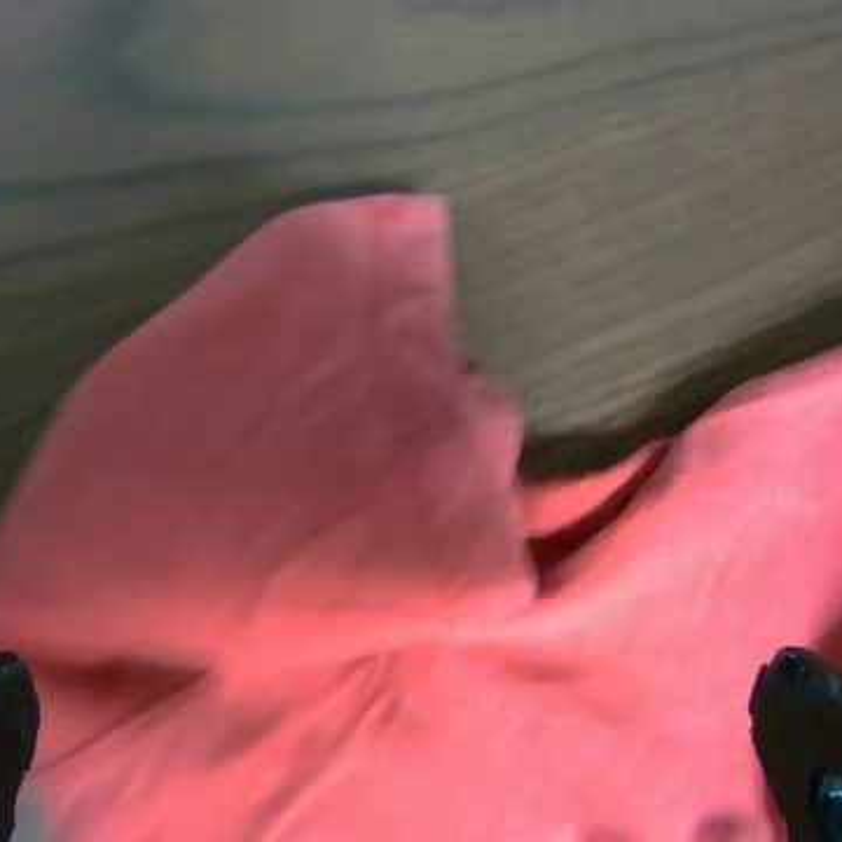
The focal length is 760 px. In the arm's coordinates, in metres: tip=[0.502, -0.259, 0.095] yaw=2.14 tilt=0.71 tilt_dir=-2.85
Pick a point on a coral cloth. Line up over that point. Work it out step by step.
Coral cloth: at (363, 644)
Going straight down, the gripper lands at: (317, 649)
Offset right in the image ≈ 0.010 m
Offset up in the image ≈ 0.001 m
Image right, in the arm's axes = (cos(yaw), sin(yaw)) = (cos(2.14), sin(2.14)) = (-0.539, 0.842)
Image up, in the arm's axes = (-sin(yaw), cos(yaw)) = (-0.842, -0.539)
Move = offset right × image right + offset up × image up = 0.010 × (-0.539, 0.842) + 0.001 × (-0.842, -0.539) = (-0.006, 0.008) m
Goal = tip + move = (0.502, -0.259) + (-0.006, 0.008) = (0.496, -0.251) m
Length of the move = √((-0.006)² + 0.008²) = 0.010 m
Lined up before moving (within 0.02 m)? 0.010 < 0.02, so yes
